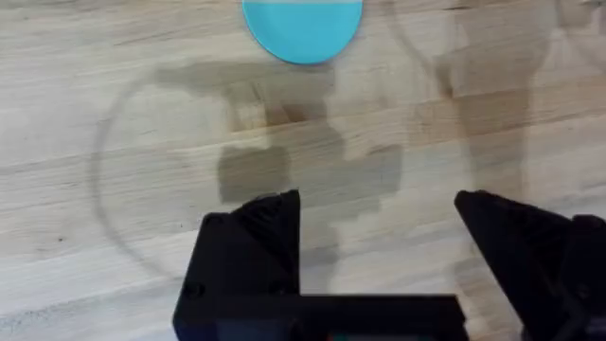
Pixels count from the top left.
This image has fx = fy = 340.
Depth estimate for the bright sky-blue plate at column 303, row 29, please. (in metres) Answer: 0.33
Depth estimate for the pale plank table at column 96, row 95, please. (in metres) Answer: 0.31
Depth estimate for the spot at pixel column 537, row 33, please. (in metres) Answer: 0.38
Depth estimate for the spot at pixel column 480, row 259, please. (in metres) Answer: 0.42
